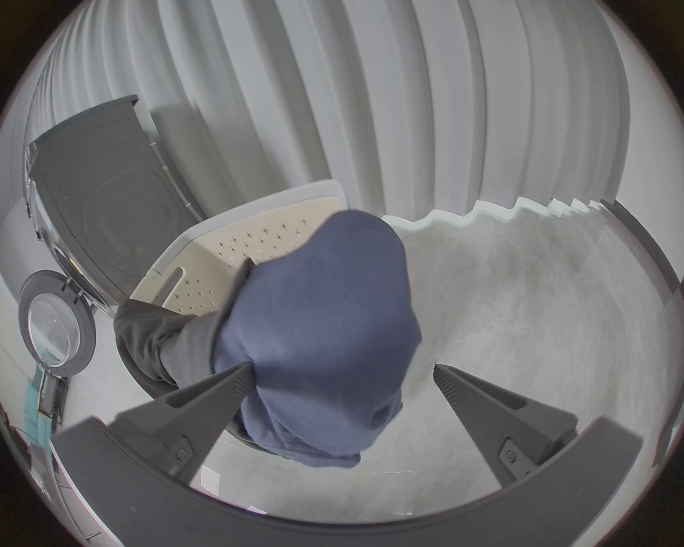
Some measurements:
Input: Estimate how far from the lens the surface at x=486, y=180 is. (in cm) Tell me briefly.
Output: The surface at x=486, y=180 lies at roughly 57.8 cm from the camera.
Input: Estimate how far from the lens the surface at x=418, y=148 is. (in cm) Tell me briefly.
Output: The surface at x=418, y=148 lies at roughly 49.8 cm from the camera.
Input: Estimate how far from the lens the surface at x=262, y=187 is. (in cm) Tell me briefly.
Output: The surface at x=262, y=187 lies at roughly 63.7 cm from the camera.
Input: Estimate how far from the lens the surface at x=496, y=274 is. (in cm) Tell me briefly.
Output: The surface at x=496, y=274 lies at roughly 45.8 cm from the camera.
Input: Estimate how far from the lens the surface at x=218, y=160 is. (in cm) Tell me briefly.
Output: The surface at x=218, y=160 lies at roughly 53.3 cm from the camera.
